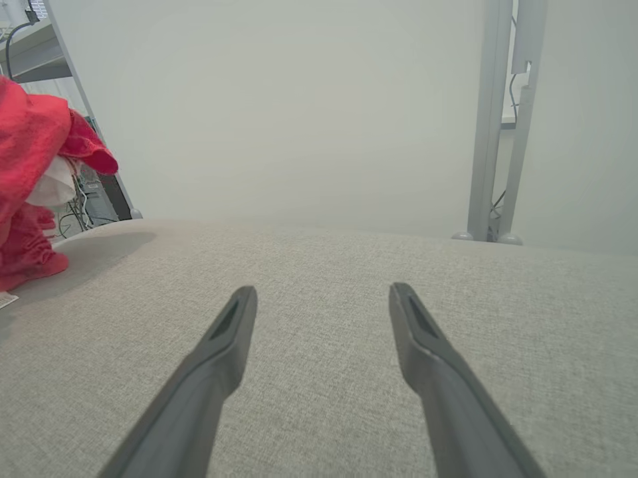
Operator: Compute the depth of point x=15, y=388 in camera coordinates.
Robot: Point x=15, y=388 sits about 19.8 cm away.
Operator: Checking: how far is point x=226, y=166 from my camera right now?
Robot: 76.4 cm or so.
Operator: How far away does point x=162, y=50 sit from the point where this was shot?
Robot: I'd estimate 70.5 cm.
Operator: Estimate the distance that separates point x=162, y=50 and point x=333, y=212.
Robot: About 49.0 cm, straight-line.
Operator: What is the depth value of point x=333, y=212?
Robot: Depth: 68.8 cm.
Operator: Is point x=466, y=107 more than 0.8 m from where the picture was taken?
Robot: no
